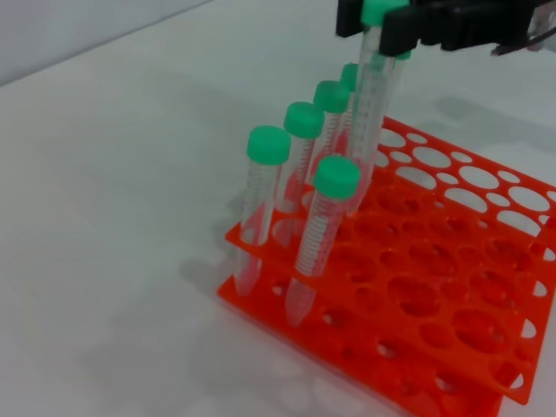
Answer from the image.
Give the depth of the held tube at pixel x=369, y=100 relative to the camera. A rough figure will do.
About 29 cm from the camera.
Quick one: the rack at pixel x=442, y=352 or the surface at x=212, y=297, which is farther out from the camera?
That's the surface at x=212, y=297.
Tell me how far into the scene the surface at x=418, y=96 sits, measured from the camera. A rough figure will do.
I'd estimate 60 cm.
What is the true 3D distance from the rack at pixel x=442, y=352 to the surface at x=104, y=358? A rough figure will do.
Somewhere around 17 cm.
Tell me: the surface at x=345, y=238 or the surface at x=161, y=407, which is nearer the camera?
Should be the surface at x=161, y=407.
